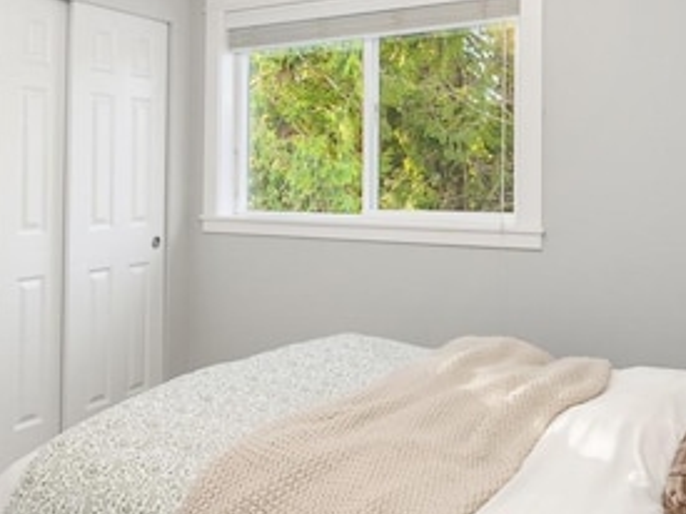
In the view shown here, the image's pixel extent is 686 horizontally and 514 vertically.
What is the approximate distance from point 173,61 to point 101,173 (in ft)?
2.44

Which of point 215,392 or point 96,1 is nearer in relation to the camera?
point 215,392

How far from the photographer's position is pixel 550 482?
1.71 metres

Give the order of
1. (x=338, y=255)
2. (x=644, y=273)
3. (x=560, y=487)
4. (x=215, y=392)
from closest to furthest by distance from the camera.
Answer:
1. (x=560, y=487)
2. (x=215, y=392)
3. (x=644, y=273)
4. (x=338, y=255)

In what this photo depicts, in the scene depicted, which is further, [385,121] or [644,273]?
[385,121]

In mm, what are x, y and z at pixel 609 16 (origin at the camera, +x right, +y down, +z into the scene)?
(976, -881, 3280)

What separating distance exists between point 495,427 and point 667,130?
1.68m

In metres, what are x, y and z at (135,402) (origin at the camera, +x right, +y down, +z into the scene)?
(-0.51, 0.36, 2.11)

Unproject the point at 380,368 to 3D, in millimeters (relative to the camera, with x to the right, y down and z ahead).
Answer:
(110, 334, 2609)

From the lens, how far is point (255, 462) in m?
1.69

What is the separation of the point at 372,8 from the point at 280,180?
2.98 feet

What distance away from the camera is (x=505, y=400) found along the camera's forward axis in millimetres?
2170

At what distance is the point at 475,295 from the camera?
140 inches

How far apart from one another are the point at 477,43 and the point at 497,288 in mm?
1003

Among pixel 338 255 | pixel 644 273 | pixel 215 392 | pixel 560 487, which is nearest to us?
pixel 560 487

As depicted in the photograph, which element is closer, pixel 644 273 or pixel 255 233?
pixel 644 273

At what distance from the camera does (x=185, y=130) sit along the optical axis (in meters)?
4.25

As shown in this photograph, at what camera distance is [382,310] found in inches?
148

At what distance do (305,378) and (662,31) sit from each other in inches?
73.0

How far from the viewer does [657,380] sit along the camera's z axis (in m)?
2.46

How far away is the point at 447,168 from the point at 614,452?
6.62 feet

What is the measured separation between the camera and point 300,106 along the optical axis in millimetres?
4102

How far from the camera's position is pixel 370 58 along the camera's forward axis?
3874 millimetres
